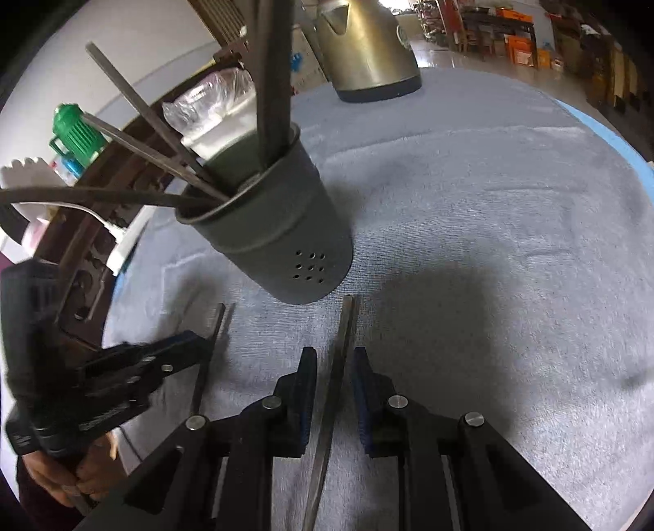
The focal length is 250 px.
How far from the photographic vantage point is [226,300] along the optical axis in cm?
20.5

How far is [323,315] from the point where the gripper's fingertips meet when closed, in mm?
40

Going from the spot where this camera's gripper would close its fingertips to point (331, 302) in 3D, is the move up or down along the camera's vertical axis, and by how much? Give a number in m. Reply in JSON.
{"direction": "up", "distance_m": 0.027}

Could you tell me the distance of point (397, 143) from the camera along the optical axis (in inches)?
9.01

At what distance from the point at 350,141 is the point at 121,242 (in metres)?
0.416

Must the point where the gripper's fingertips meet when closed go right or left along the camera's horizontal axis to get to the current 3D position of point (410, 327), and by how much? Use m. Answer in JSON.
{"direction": "right", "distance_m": 0.045}

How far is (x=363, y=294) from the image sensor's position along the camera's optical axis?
16.1 centimetres

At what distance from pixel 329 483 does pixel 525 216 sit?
22.1 centimetres

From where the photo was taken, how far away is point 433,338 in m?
0.132

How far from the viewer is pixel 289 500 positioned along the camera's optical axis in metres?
0.110

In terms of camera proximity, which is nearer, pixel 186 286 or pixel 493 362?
pixel 493 362

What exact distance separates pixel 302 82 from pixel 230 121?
1792 mm

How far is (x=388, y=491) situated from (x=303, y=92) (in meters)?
0.676

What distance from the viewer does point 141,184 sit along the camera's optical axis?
0.404 m

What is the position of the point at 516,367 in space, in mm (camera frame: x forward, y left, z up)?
(104, -101, -43)

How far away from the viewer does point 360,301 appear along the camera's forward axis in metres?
0.160

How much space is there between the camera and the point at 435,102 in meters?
0.256

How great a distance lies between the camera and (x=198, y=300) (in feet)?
0.723

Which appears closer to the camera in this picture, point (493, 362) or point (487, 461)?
point (487, 461)

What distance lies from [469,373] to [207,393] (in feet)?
0.598

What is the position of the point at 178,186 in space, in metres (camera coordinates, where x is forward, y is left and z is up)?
(0.410, 0.309, 0.205)

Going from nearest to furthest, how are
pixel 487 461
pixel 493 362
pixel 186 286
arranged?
pixel 487 461, pixel 493 362, pixel 186 286

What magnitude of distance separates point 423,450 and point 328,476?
8.9cm

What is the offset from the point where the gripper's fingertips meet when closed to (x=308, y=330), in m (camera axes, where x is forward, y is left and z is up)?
(0.034, 0.016, 0.009)

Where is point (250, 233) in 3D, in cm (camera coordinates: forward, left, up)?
(10.8, 3.6, 2.5)

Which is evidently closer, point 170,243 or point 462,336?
point 462,336

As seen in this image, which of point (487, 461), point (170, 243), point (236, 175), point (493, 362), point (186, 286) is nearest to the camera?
point (487, 461)
